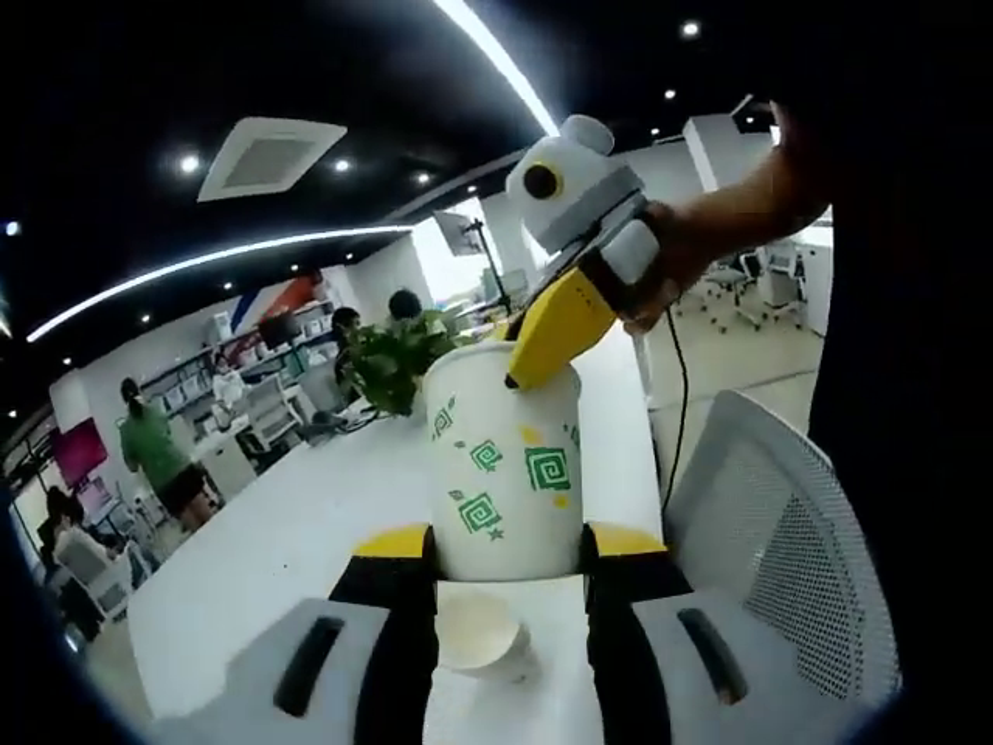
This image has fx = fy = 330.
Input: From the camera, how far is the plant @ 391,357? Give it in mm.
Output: 774
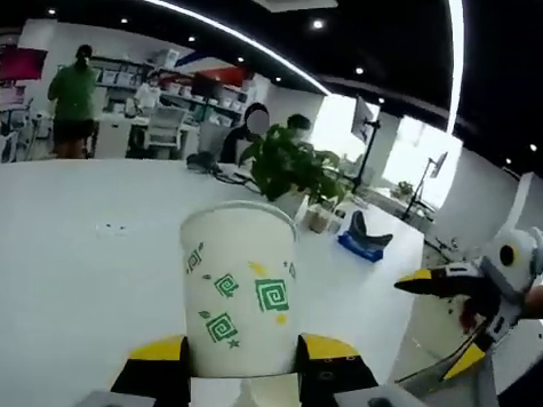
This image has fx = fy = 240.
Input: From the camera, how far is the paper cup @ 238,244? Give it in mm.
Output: 104
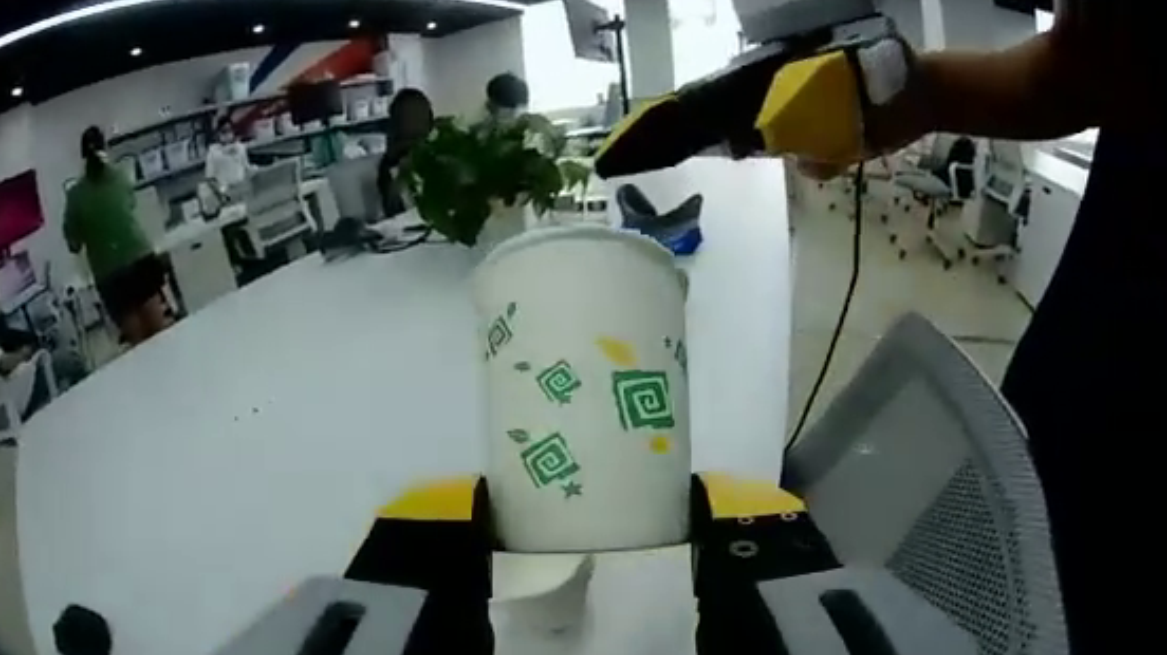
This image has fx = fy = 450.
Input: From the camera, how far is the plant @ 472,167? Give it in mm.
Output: 765
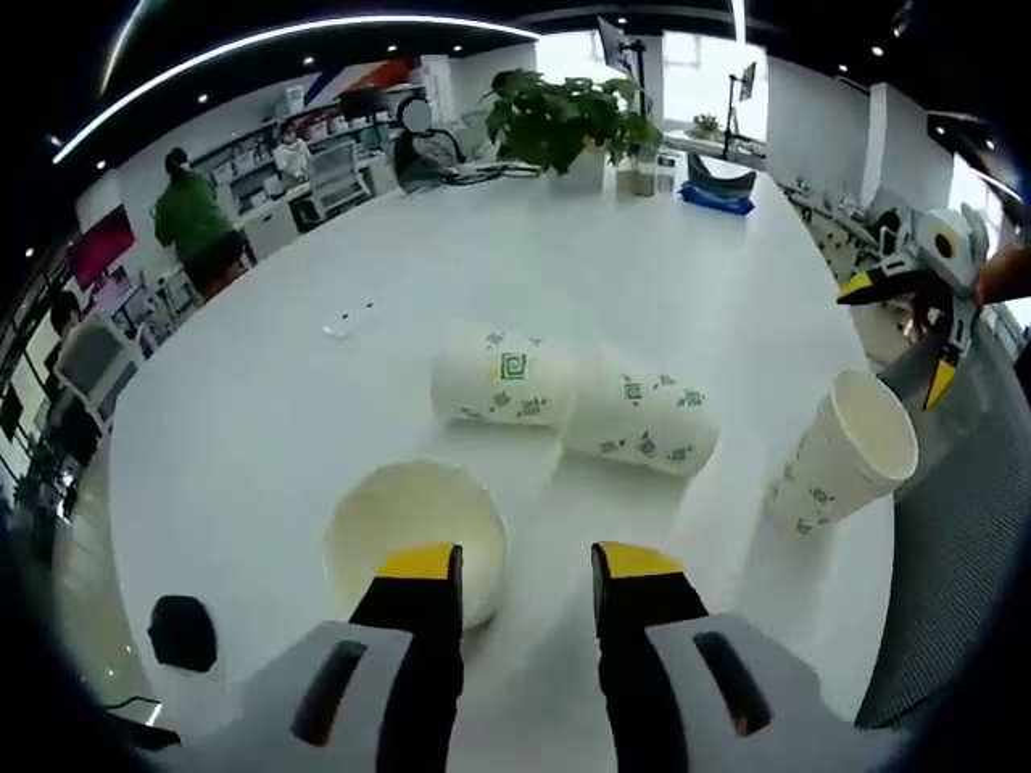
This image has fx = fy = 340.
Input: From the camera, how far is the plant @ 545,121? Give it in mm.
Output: 522
